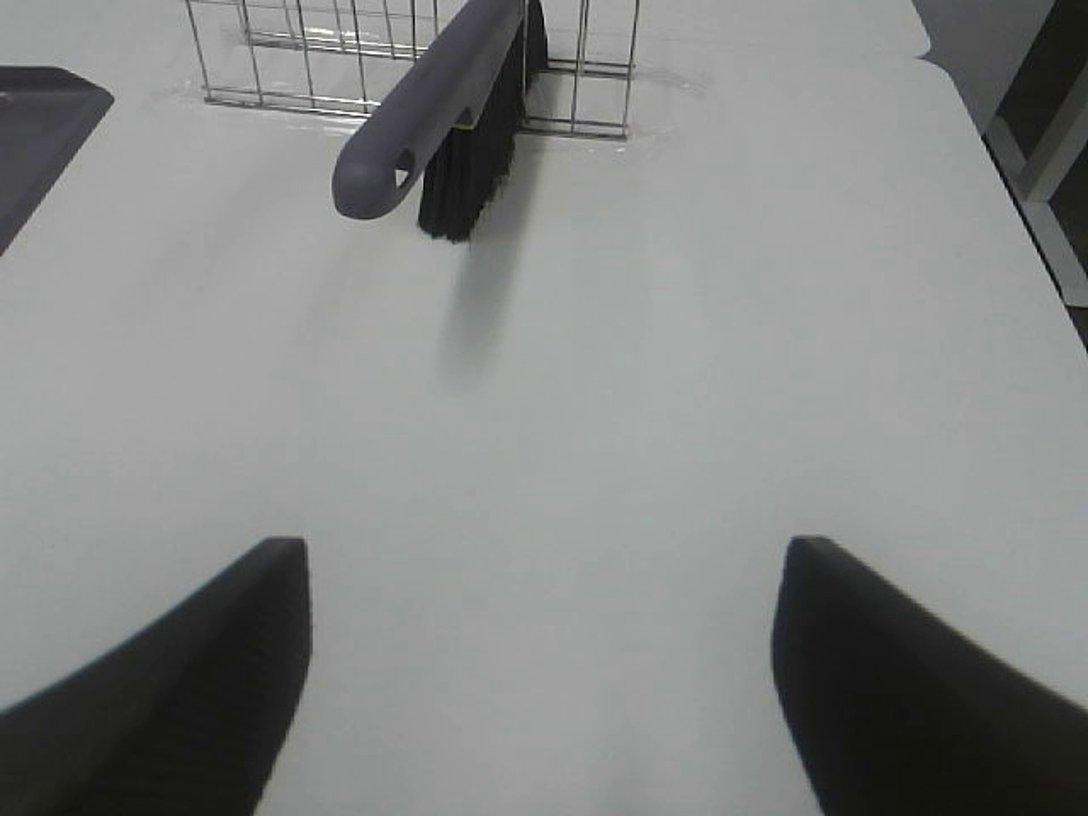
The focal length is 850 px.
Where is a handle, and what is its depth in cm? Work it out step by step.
Pixel: (439, 94)
Endpoints: (402, 80), (453, 125)
Size in the image = √((453 − 402)² + (125 − 80)²) = 68 px
True size ≈ 2.8 cm
Depth = focal length × true size ÷ size in the image = 850 × 2.8 ÷ 68 = 35.0 cm
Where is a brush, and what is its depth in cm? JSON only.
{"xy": [444, 126], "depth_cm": 36.7}
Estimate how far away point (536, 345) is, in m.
0.460
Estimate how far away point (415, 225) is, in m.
0.517
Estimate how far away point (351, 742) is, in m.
0.325
